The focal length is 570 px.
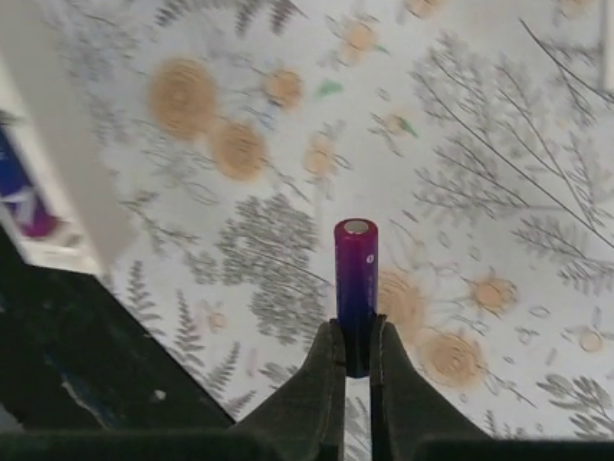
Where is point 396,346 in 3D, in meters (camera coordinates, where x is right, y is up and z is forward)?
(0.020, -0.026, 0.122)

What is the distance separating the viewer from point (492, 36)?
0.780ft

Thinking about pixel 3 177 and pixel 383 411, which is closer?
pixel 383 411

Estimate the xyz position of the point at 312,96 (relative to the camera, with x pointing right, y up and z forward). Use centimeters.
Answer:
(0.3, 6.3, 27.2)

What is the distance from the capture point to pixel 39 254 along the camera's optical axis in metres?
0.187

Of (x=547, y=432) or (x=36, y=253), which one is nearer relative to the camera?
(x=36, y=253)

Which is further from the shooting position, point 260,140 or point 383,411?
point 260,140

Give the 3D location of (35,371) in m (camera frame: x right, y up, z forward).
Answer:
(-0.168, -0.088, 0.365)

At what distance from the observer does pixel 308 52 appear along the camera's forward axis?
0.884 ft

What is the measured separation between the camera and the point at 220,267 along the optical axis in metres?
0.304

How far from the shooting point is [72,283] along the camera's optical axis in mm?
345

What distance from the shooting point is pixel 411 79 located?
0.831ft

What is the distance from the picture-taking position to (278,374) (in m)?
0.300

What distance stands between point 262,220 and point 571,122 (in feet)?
0.499

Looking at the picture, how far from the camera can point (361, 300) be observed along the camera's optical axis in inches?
5.15

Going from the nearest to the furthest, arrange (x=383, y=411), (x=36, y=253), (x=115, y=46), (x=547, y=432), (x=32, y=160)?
1. (x=383, y=411)
2. (x=32, y=160)
3. (x=36, y=253)
4. (x=547, y=432)
5. (x=115, y=46)

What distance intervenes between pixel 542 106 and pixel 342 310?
154 millimetres

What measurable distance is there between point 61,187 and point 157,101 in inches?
5.82

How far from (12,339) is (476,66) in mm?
318

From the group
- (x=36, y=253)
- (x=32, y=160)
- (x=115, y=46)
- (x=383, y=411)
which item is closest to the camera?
(x=383, y=411)

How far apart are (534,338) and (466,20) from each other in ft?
0.472

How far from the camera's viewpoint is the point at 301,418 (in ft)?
0.272

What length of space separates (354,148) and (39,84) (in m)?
0.145
